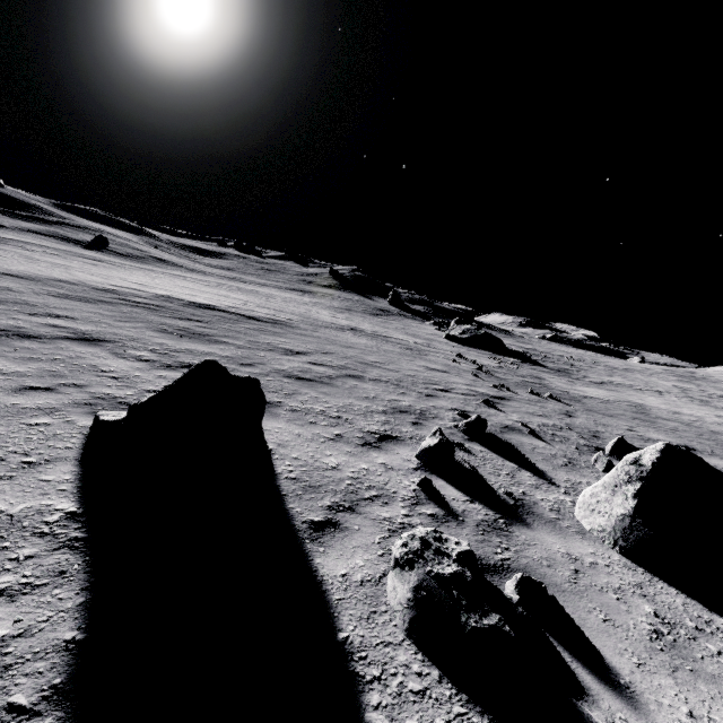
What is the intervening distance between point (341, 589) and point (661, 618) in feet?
9.49

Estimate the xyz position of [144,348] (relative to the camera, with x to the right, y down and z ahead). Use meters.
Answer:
(-4.59, -0.27, 7.62)

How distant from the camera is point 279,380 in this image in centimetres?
780

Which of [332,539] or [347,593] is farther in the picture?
[332,539]

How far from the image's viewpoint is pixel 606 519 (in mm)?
4359

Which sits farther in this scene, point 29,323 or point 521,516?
point 29,323

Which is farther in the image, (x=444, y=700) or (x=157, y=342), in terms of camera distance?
(x=157, y=342)

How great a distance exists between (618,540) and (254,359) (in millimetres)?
7732

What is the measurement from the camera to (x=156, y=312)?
12125 mm

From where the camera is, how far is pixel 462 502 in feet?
14.4

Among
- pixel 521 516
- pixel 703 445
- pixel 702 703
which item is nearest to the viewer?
pixel 702 703

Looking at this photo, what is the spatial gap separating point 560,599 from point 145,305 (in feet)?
46.5

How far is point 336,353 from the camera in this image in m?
12.8

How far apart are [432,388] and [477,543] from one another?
7.35 m

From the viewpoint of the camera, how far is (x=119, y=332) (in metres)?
8.41

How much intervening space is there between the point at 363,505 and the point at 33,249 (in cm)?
2930

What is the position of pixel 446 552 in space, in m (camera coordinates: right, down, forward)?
(0.66, 1.49, 2.80)

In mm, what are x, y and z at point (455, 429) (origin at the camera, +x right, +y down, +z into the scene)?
(1915, 1388, 7340)

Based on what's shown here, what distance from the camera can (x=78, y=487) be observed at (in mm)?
2955

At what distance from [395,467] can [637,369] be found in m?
57.9

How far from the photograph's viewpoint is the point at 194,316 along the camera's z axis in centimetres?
1305

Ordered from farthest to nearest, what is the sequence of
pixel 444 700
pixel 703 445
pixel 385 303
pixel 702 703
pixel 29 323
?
pixel 385 303, pixel 703 445, pixel 29 323, pixel 702 703, pixel 444 700

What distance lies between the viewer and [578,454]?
768cm
